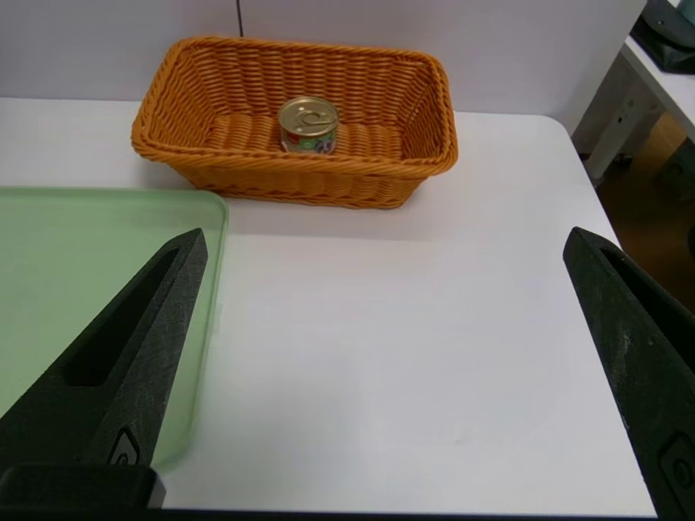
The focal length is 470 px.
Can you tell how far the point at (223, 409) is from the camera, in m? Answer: Looks like 0.360 metres.
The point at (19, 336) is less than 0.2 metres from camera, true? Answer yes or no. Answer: no
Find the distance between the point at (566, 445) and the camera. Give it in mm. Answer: About 359 millimetres.
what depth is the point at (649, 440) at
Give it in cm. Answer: Around 8.3 centimetres.
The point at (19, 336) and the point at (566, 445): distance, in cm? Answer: About 44.8 centimetres apart.
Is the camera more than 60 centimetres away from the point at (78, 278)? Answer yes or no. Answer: no
